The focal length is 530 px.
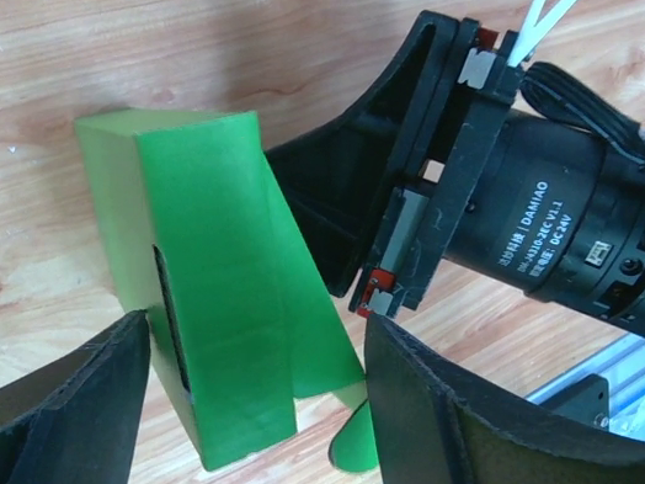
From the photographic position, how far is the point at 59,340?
217 mm

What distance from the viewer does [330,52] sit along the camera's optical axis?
25.7cm

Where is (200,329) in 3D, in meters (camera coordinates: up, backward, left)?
(-0.020, -0.121, 0.029)

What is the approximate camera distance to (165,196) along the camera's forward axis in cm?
11.3

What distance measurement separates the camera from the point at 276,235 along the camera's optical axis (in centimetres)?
12.9

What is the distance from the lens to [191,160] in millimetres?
114

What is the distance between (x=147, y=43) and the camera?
0.695 ft

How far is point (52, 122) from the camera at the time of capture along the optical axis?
0.20 meters

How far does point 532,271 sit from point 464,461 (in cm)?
11.1

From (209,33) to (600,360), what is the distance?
1.241 feet

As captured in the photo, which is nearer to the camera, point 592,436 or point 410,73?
point 592,436

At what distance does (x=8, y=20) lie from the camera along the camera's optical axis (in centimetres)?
18.4

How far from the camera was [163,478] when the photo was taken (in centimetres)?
25.7

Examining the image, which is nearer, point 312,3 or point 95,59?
point 95,59

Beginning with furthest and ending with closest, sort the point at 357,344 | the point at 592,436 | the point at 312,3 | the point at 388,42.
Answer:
the point at 357,344
the point at 388,42
the point at 312,3
the point at 592,436

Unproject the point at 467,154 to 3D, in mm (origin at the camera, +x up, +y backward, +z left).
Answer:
(25, -161, -41)

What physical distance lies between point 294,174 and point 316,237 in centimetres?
2.5

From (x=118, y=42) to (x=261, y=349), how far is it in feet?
0.48

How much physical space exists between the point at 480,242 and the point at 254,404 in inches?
3.59

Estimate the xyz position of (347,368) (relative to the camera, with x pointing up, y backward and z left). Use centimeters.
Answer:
(-3.4, -14.3, -0.6)

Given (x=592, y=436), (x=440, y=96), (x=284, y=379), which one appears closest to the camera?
(x=592, y=436)

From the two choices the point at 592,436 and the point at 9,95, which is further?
the point at 9,95
